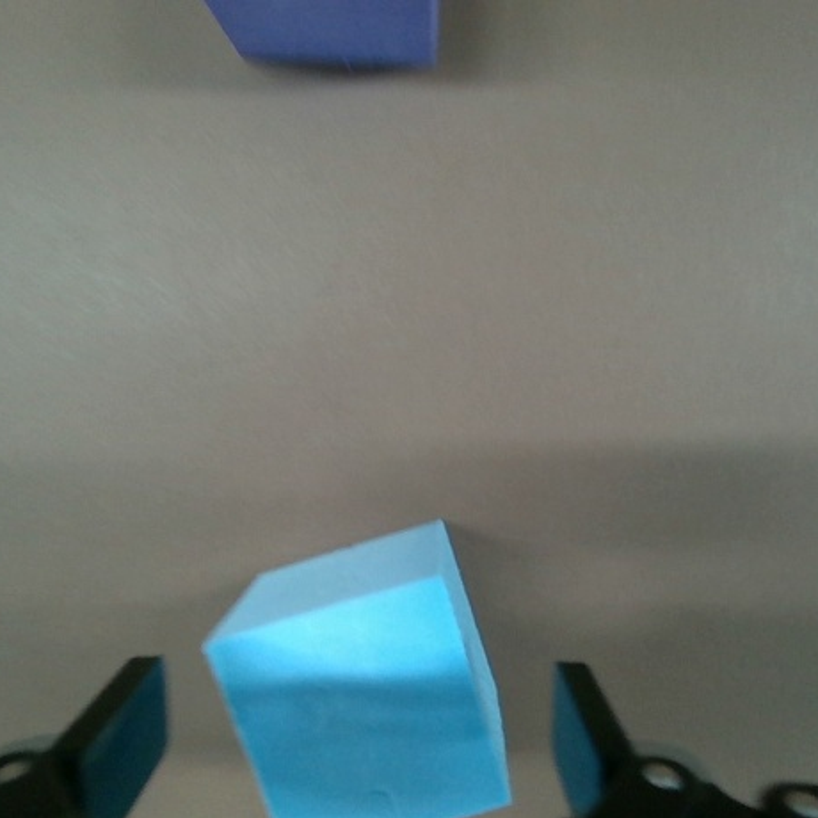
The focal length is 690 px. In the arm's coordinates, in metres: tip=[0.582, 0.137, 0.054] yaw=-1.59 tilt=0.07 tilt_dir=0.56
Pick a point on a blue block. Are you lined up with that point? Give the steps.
Blue block: at (363, 703)
Going straight down, the gripper lands at: (366, 680)
Error right in the picture ≈ 0.000 m
Error up in the picture ≈ -0.002 m
Picture right, in the arm's axes = (cos(yaw), sin(yaw)) = (cos(-1.59), sin(-1.59)) = (-0.019, -1.000)
Picture up, in the arm's axes = (-sin(yaw), cos(yaw)) = (1.000, -0.019)
Move = error right · picture right + error up · picture up = 0.000 · (-0.019, -1.000) + (-0.002) · (1.000, -0.019) = (-0.002, 0.000) m
Target = tip + move = (0.582, 0.137) + (-0.002, 0.000) = (0.580, 0.137) m
Distance to move = √((-0.002)² + 0.000²) = 0.002 m
Lined up (within 0.02 m)? 0.002 < 0.02, so yes
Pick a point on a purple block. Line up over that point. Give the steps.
Purple block: at (328, 27)
Going straight down, the gripper lands at: (366, 680)
Error right in the picture ≈ -0.010 m
Error up in the picture ≈ 0.163 m
Picture right, in the arm's axes = (cos(yaw), sin(yaw)) = (cos(-1.59), sin(-1.59)) = (-0.019, -1.000)
Picture up, in the arm's axes = (-sin(yaw), cos(yaw)) = (1.000, -0.019)
Move = error right · picture right + error up · picture up = -0.010 · (-0.019, -1.000) + 0.163 · (1.000, -0.019) = (0.163, 0.007) m
Target = tip + move = (0.582, 0.137) + (0.163, 0.007) = (0.745, 0.144) m
Distance to move = √(0.163² + 0.007²) = 0.163 m
Lined up to begin with (within 0.02 m)? 0.163 ≥ 0.02, so no
